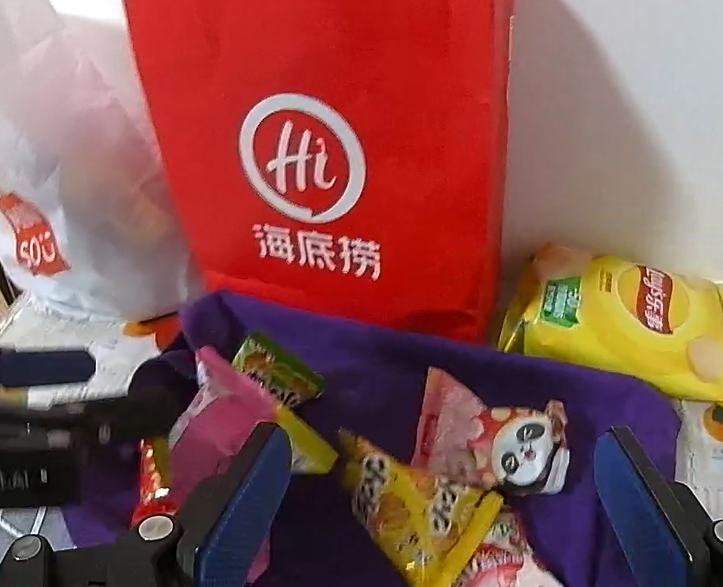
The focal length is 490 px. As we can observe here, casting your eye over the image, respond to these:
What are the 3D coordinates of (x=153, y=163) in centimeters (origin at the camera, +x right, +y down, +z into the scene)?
(-17.6, -10.7, 37.3)

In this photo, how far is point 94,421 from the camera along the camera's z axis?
0.456 feet

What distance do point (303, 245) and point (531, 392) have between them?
177mm

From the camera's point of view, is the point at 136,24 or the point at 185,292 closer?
the point at 136,24

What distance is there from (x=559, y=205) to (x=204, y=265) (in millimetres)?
283

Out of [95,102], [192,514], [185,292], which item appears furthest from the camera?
[185,292]

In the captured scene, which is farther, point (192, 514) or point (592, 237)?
point (592, 237)

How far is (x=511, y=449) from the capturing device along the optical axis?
23.8cm

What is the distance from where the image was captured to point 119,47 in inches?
14.79

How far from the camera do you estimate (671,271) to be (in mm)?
350

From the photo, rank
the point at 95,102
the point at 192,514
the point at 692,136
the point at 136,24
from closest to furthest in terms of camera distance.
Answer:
the point at 192,514 → the point at 136,24 → the point at 692,136 → the point at 95,102

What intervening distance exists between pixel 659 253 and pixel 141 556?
1.314ft

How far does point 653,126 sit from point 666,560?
31.4 cm

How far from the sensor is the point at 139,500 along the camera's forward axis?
0.27m

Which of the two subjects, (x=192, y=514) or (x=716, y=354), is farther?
(x=716, y=354)

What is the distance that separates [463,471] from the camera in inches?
9.50

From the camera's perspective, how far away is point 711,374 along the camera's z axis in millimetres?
273

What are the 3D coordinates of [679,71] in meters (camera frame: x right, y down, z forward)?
(0.205, -0.153, 0.252)

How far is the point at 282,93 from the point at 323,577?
263 mm

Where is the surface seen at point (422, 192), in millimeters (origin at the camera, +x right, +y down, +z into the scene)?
(32, -55, 259)

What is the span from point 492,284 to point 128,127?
0.31 metres

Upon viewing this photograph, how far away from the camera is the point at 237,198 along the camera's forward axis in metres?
0.32

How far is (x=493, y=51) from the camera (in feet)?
0.63
